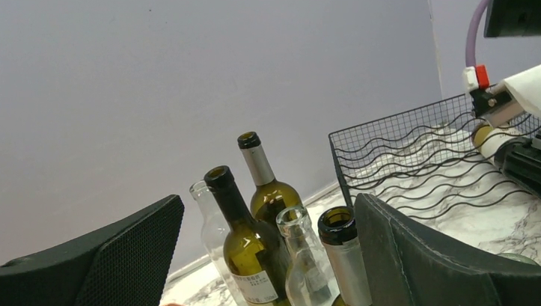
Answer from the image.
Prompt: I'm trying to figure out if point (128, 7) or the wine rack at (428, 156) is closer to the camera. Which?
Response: point (128, 7)

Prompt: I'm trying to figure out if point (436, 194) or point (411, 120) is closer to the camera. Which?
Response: point (436, 194)

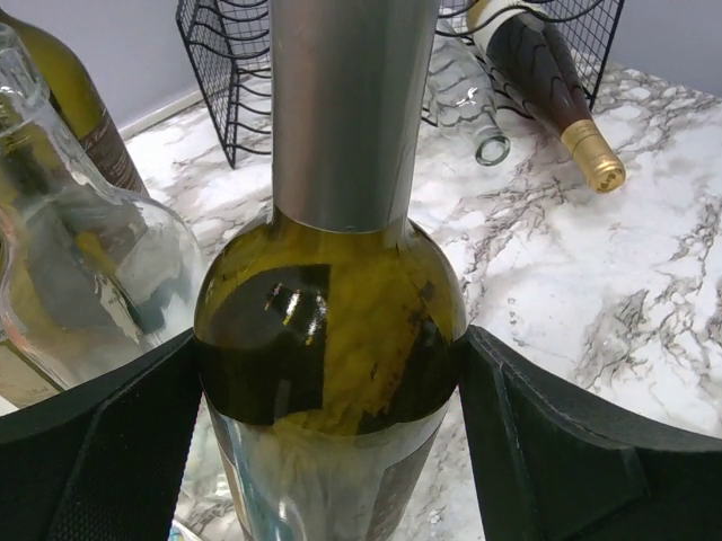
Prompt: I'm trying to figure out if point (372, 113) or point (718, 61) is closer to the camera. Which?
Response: point (372, 113)

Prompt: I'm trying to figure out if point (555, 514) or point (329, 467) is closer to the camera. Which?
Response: point (555, 514)

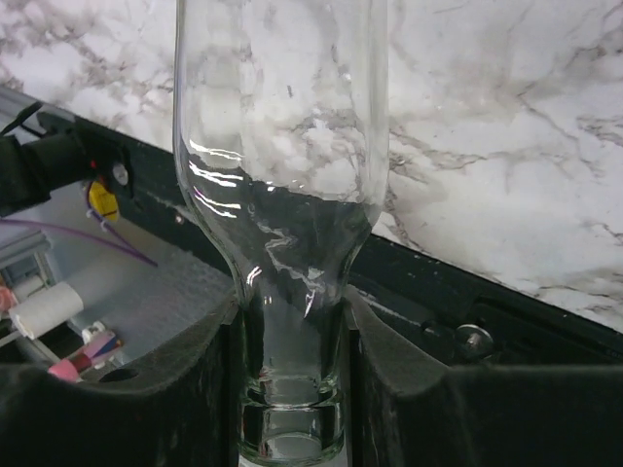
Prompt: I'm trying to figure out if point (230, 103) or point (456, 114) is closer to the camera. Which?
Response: point (230, 103)

